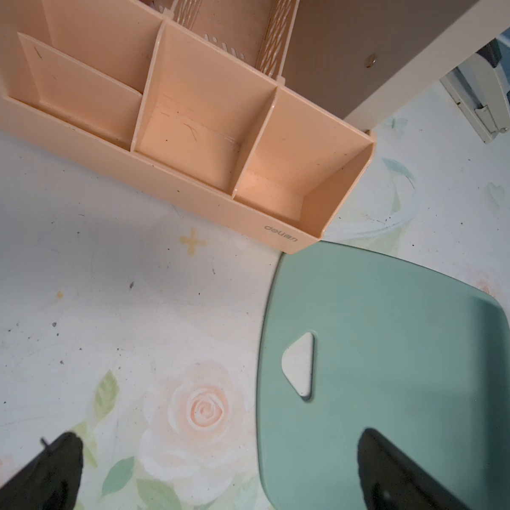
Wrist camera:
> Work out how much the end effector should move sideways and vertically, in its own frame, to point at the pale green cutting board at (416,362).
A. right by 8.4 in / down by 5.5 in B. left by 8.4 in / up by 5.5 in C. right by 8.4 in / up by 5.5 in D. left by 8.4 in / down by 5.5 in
A. right by 8.4 in / down by 5.5 in
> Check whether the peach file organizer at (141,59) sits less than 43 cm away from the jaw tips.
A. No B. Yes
B. Yes
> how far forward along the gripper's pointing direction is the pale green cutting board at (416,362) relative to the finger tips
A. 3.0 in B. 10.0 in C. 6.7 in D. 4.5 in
C. 6.7 in
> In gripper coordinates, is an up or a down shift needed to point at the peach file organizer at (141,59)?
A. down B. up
B. up
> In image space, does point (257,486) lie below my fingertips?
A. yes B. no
A. yes
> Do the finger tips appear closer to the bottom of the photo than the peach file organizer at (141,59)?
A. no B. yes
B. yes
